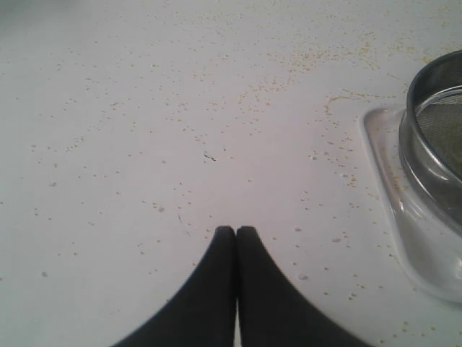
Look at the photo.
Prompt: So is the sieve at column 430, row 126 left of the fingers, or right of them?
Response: right

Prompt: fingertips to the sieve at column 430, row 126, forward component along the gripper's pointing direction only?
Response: 217 millimetres

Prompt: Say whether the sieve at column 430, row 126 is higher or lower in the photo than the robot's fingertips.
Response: higher

